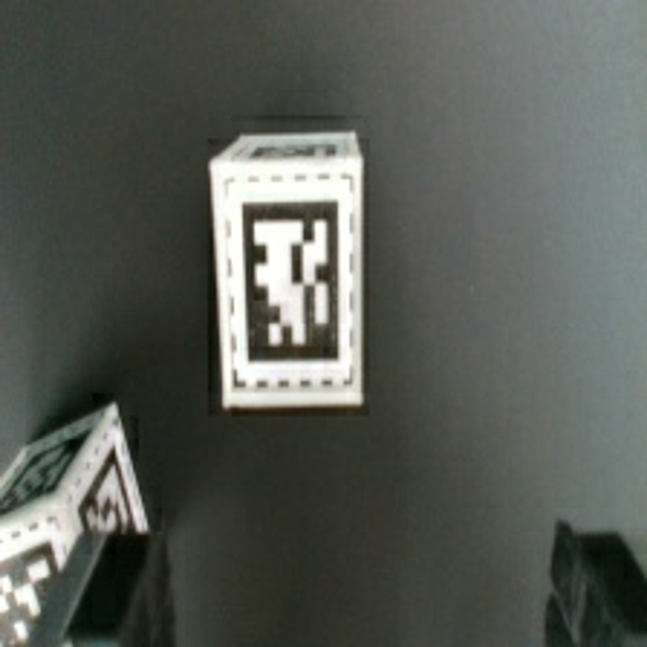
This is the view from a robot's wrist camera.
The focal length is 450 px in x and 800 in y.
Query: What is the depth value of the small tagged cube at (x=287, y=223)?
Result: Approximately 94mm
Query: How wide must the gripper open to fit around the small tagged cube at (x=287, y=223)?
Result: Approximately 30mm
